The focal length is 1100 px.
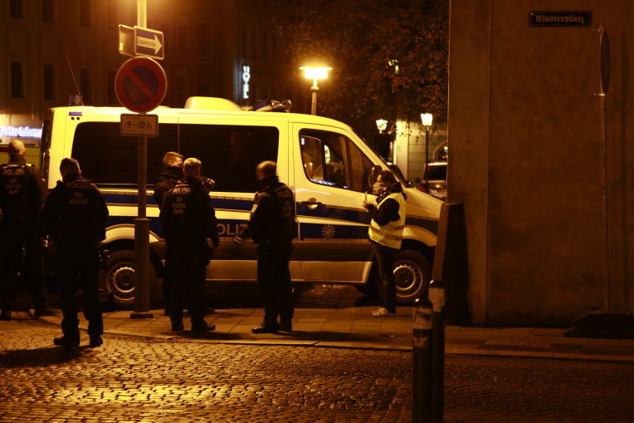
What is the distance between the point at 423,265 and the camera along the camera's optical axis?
507 inches

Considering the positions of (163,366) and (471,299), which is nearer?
(163,366)

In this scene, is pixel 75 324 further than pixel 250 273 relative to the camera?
No

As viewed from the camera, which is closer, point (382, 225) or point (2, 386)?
point (2, 386)

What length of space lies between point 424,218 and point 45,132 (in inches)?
179

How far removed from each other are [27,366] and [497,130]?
16.9 feet

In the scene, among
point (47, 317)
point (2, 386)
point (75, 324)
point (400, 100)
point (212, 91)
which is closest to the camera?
point (2, 386)

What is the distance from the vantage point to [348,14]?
2796 centimetres

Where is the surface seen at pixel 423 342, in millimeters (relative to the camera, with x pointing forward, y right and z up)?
(6061, 588, -723)

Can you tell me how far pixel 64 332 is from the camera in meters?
9.54

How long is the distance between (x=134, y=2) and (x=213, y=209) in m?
41.2

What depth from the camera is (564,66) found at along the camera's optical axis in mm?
10831

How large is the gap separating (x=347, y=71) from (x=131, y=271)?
718 inches

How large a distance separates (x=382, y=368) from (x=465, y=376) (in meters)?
0.70

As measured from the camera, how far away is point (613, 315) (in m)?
10.3

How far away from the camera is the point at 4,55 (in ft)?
149

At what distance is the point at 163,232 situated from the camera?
35.2 feet

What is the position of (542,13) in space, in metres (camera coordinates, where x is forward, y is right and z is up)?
(10.75, 2.20, 1.93)

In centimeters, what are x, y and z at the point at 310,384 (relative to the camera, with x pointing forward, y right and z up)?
(786, -4, -124)

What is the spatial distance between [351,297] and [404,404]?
6652mm

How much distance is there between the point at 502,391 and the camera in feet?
25.5

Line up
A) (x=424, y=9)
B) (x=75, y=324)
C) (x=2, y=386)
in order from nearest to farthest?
(x=2, y=386) → (x=75, y=324) → (x=424, y=9)

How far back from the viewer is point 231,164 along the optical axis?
1268cm
